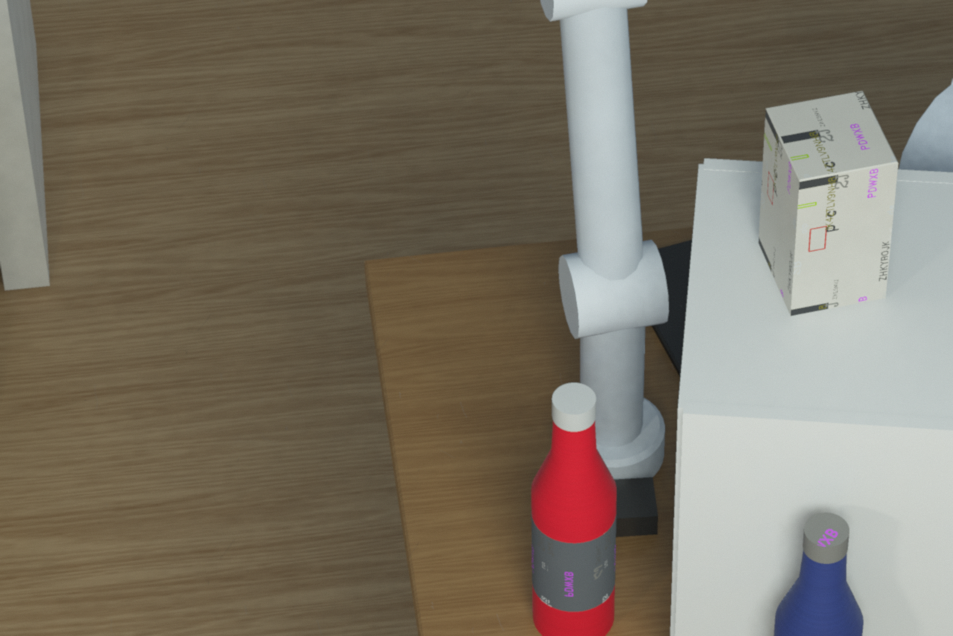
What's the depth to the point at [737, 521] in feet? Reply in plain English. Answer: As far as I can tell, the point at [737, 521] is 7.5 feet from the camera.
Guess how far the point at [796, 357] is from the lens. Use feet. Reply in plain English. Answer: The camera is separated from the point at [796, 357] by 7.4 feet.
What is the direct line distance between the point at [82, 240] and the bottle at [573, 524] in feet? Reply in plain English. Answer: The distance of the point at [82, 240] from the bottle at [573, 524] is about 4.8 feet.
